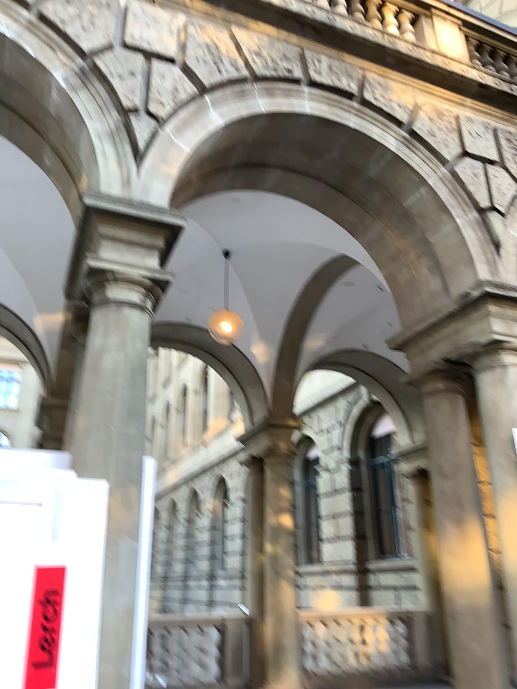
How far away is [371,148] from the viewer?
4.78m

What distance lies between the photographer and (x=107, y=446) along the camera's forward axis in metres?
3.11

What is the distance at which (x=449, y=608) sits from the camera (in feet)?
14.6

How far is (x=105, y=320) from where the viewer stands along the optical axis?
130 inches

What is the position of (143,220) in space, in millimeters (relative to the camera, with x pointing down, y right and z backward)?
(-708, -696, -3482)

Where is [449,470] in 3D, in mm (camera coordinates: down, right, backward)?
(1102, 1585, -4727)

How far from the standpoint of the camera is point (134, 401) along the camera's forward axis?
318cm

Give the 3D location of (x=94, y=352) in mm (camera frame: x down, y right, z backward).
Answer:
(88, -941, -3309)

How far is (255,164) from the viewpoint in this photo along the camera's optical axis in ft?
15.6

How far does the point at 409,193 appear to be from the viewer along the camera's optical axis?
4.87 meters

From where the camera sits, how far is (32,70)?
380cm

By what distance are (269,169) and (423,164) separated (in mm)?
1292

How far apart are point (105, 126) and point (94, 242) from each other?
2.83 ft

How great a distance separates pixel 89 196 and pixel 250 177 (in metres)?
1.66

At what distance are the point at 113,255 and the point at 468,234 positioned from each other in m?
2.97

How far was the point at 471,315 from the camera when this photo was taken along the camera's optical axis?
465 cm

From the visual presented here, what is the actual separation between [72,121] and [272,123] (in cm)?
153

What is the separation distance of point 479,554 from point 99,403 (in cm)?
315
